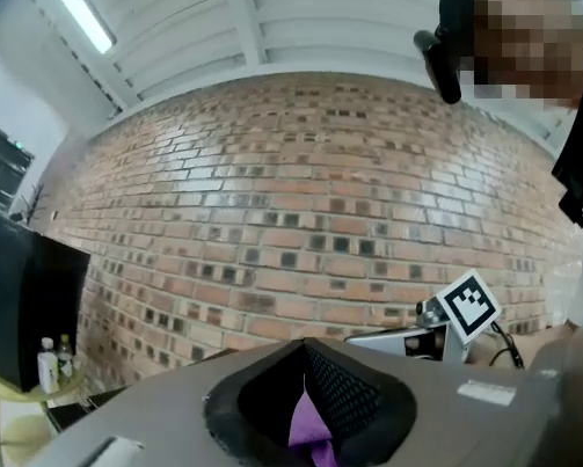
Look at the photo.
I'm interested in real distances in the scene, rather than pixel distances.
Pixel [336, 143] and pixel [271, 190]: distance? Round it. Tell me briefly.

Around 31 cm, point to point.

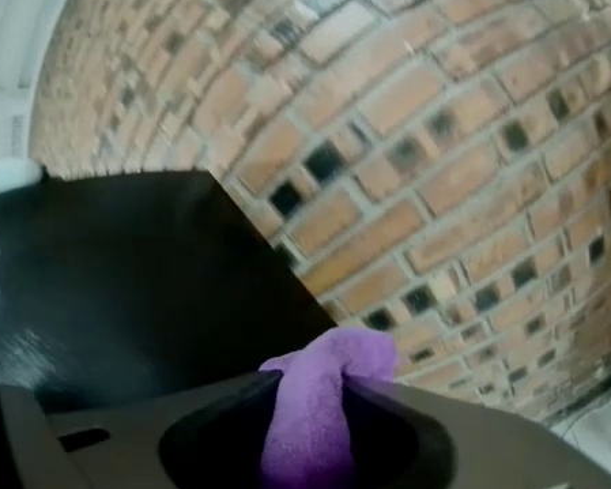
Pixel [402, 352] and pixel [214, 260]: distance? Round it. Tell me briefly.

Around 34 cm, point to point.

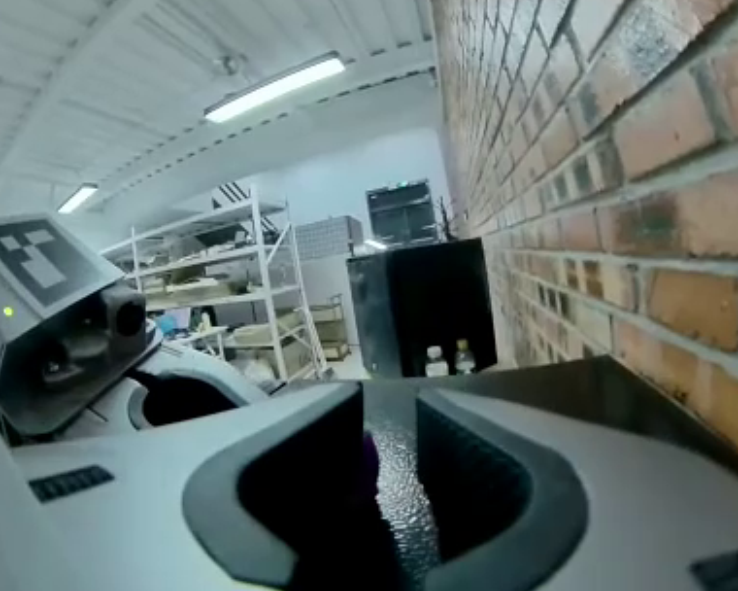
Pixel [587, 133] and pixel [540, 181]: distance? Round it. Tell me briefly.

Around 20 cm, point to point.

